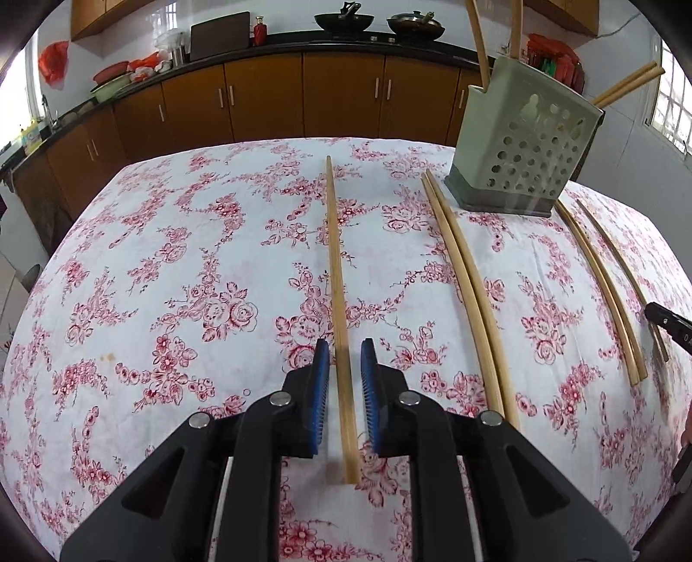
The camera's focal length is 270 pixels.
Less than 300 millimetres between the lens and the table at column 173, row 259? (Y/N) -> Y.
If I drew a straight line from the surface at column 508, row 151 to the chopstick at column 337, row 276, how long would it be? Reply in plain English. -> The segment joining the surface at column 508, row 151 and the chopstick at column 337, row 276 has a length of 173 millimetres.
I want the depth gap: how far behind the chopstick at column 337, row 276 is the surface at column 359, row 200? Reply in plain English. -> The depth of the surface at column 359, row 200 exceeds that of the chopstick at column 337, row 276 by 53 millimetres.
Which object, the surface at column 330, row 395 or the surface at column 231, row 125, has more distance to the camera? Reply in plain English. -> Between the surface at column 330, row 395 and the surface at column 231, row 125, the object deeper in the scene is the surface at column 231, row 125.
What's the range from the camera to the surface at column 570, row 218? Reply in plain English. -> The estimated depth of the surface at column 570, row 218 from the camera is 226 millimetres.
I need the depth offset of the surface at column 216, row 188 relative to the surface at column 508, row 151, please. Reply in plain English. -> The front-to-back separation from the surface at column 508, row 151 back to the surface at column 216, row 188 is 54 millimetres.
